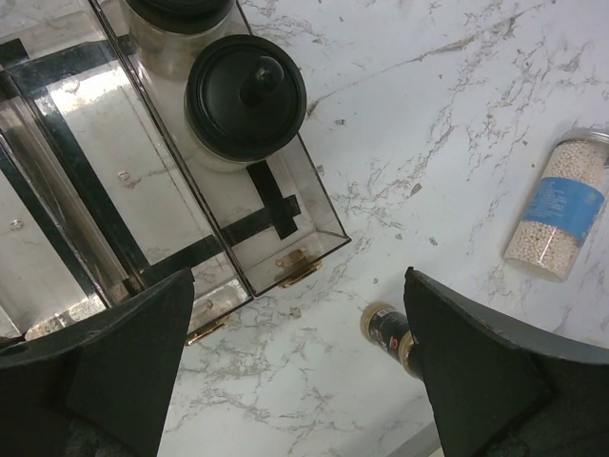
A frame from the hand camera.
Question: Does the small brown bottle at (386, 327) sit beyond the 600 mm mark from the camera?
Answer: no

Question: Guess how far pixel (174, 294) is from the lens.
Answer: 129 mm

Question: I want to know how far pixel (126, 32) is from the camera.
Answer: 262 mm

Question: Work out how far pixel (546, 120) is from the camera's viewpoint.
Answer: 400 mm

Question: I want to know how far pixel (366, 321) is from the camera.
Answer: 344 mm

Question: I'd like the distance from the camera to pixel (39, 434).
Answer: 64 mm

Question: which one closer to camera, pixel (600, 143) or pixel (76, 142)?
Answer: pixel (76, 142)

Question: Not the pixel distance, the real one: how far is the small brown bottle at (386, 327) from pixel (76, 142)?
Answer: 279 mm

